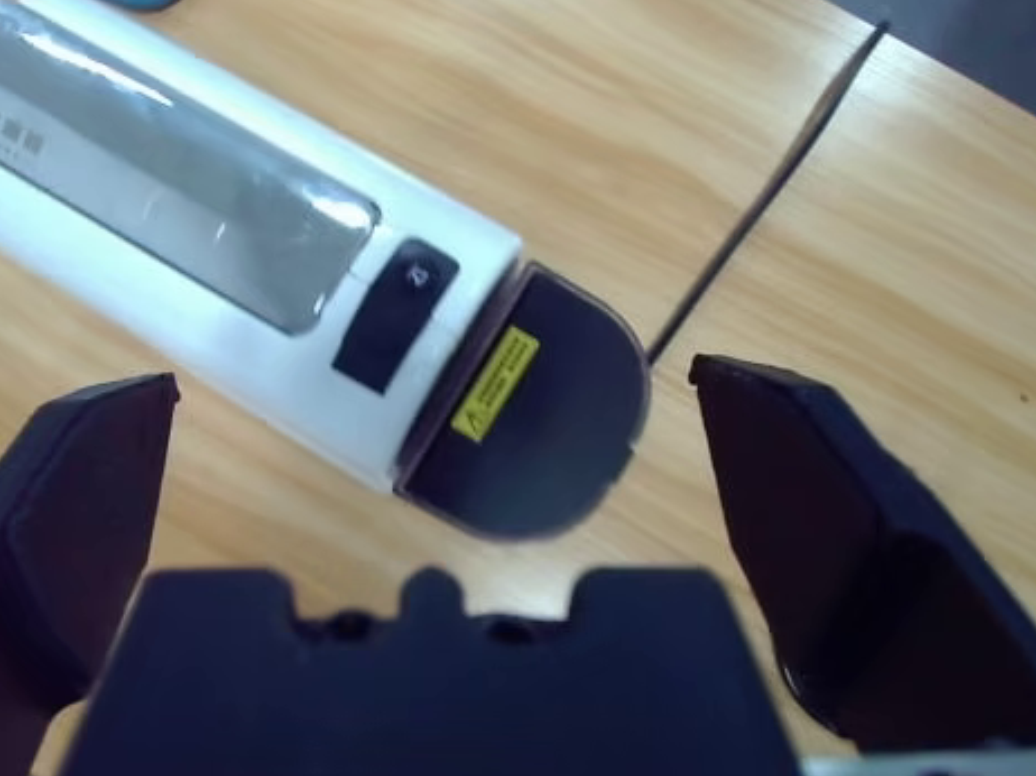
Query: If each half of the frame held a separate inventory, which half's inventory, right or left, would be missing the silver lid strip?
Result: right
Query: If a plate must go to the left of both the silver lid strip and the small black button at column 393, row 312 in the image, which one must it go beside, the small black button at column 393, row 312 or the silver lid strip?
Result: the silver lid strip
